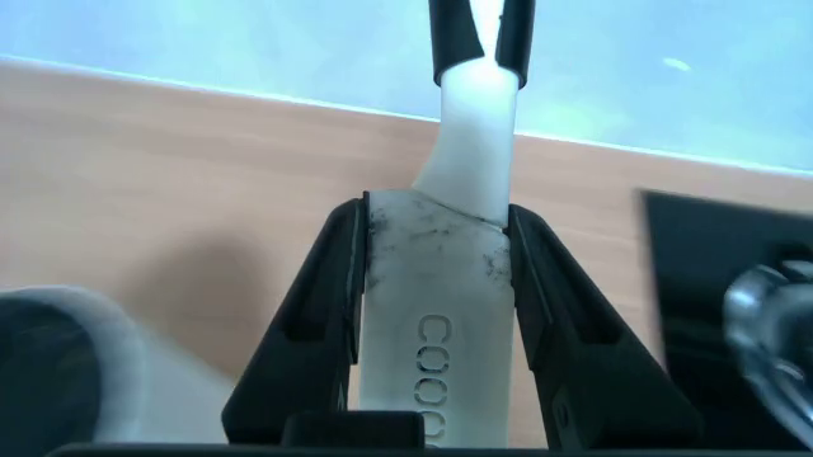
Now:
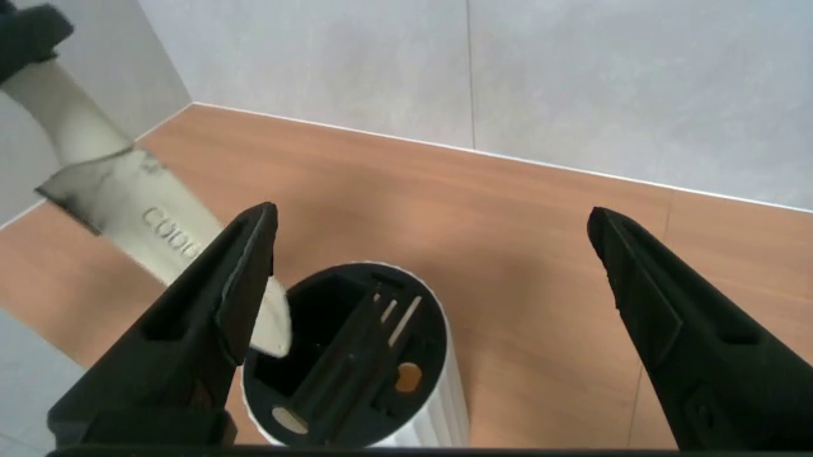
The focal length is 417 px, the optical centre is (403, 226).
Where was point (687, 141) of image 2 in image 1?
hidden
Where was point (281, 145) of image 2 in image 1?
[21, 109]
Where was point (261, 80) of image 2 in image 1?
out of view
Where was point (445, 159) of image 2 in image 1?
[244, 118]
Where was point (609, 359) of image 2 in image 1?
hidden
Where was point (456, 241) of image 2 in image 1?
[257, 220]
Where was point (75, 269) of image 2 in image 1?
out of view
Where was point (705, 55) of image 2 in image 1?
out of view
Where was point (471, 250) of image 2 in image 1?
[275, 229]
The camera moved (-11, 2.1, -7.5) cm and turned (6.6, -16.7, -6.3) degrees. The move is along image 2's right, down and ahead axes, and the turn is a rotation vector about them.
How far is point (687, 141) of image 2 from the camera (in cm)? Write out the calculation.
Same point in image 1: hidden, so can't triangulate
Depth ≈ 56.4 cm
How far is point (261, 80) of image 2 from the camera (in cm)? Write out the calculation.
Same point in image 1: out of view, so can't triangulate
Depth ≈ 90.7 cm
